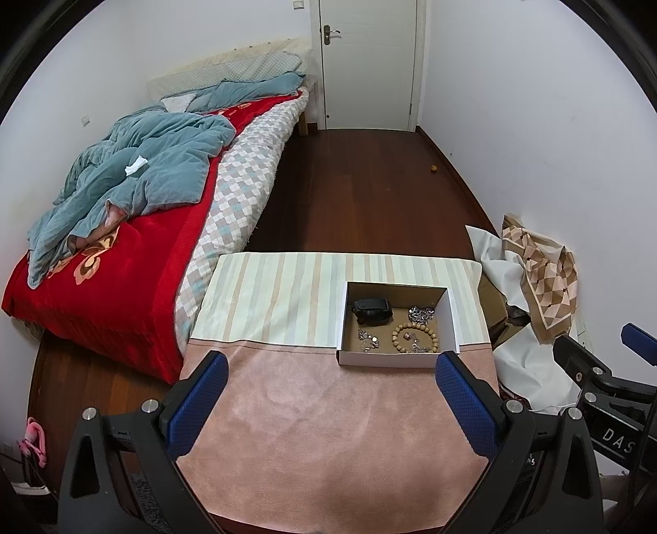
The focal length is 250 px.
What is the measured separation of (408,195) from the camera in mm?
1426

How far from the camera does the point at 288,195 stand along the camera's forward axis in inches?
56.42

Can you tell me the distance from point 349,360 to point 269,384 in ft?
0.457

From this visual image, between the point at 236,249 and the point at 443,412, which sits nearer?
the point at 443,412

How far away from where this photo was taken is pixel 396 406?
354 millimetres

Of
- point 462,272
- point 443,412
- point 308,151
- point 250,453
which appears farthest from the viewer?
point 308,151

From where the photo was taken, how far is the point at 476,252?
2.955 feet

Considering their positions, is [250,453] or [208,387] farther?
[250,453]

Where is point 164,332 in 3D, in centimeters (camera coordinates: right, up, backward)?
(-33.4, -10.8, -41.9)

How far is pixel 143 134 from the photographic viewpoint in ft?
2.342

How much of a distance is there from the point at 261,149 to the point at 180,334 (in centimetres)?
74.7

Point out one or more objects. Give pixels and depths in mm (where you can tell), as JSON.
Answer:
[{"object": "wooden bead bracelet", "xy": [414, 337]}, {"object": "worktop", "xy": [328, 431], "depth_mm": 334}, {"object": "silver chain", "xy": [421, 314]}, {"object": "open white cardboard box", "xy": [386, 360], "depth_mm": 363}]

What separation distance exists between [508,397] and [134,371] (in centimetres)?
146.3

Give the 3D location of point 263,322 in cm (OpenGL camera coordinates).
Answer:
(-12.4, -8.0, -44.8)

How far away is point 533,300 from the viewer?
2.243ft

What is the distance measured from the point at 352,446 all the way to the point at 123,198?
87.7 centimetres

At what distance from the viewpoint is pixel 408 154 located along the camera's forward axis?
176.9cm

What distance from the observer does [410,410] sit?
1.139 feet
